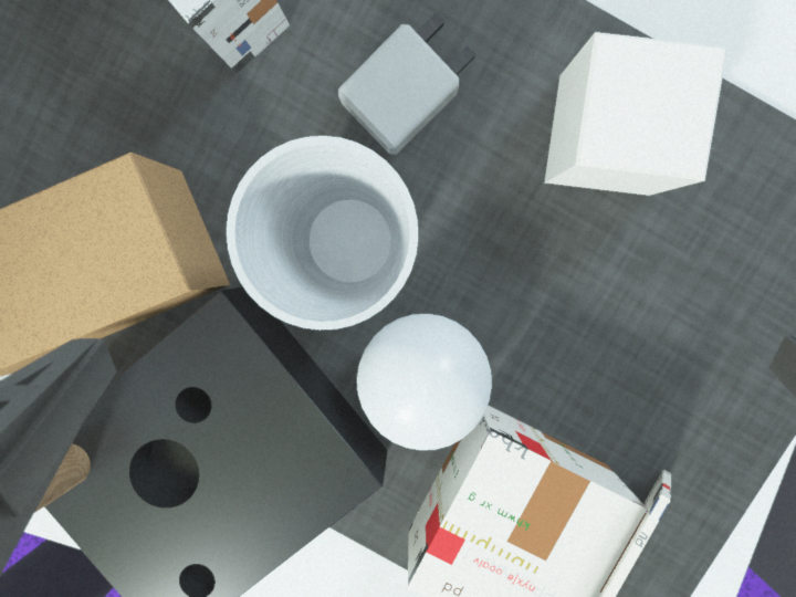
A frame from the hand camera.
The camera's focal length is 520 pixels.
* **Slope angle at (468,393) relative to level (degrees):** 36
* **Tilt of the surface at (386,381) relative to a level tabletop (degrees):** 35
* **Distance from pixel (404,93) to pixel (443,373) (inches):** 5.3
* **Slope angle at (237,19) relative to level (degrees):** 90
